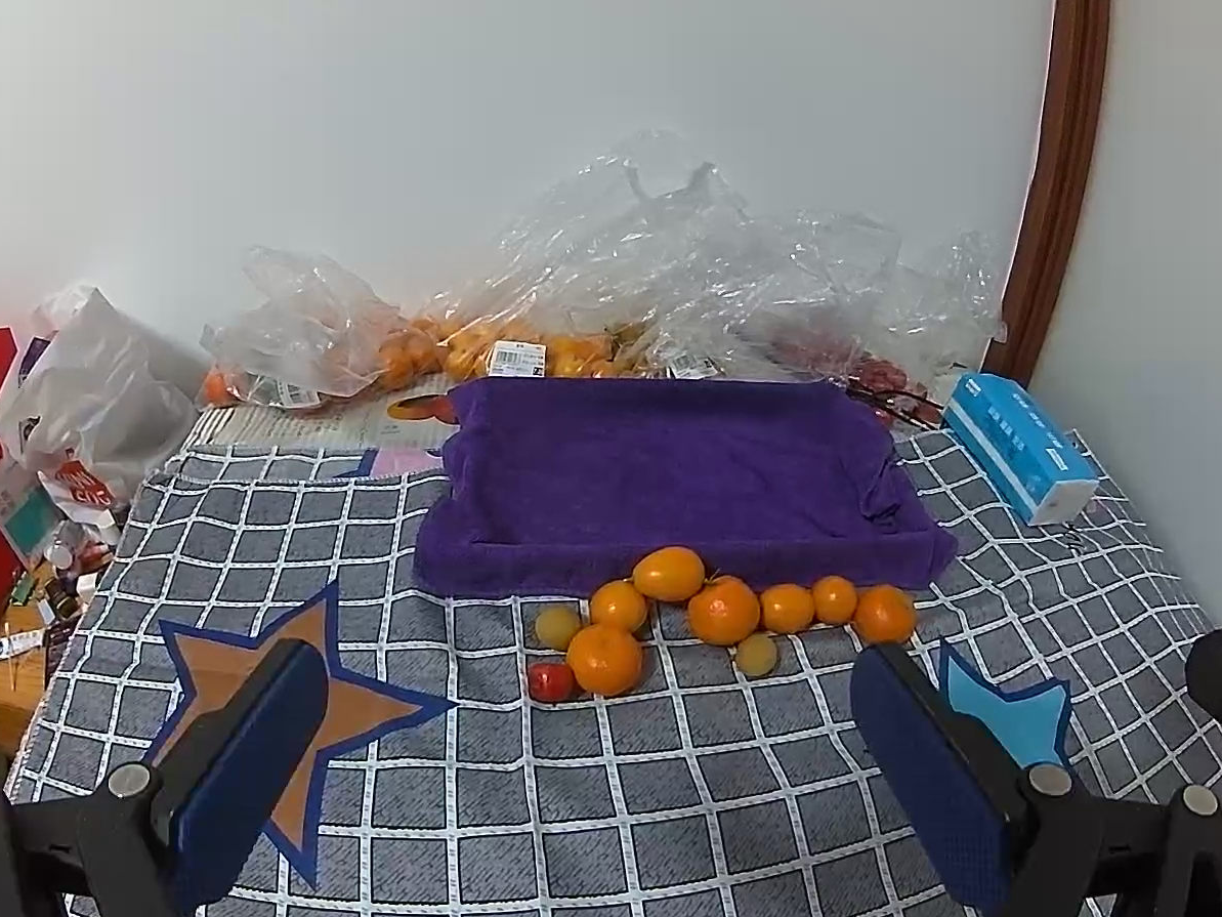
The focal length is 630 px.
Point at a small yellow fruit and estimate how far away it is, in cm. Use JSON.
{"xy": [557, 625], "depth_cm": 35.7}
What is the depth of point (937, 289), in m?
0.593
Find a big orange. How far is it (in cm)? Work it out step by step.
Pixel: (608, 658)
Edge pixels: (568, 651), (641, 669)
Span in pixels = sqrt((641 - 568)**2 + (669 - 651)**2) = 75 px
Physical span ~ 4.1 cm
Depth = focal length * physical span / span in pixels = 630 * 4.1 / 75 = 34.4 cm
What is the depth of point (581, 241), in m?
0.562
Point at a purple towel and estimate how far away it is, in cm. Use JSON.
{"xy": [575, 477], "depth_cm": 48.5}
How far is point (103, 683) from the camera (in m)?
0.287
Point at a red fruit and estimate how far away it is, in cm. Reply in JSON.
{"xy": [551, 681], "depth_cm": 32.6}
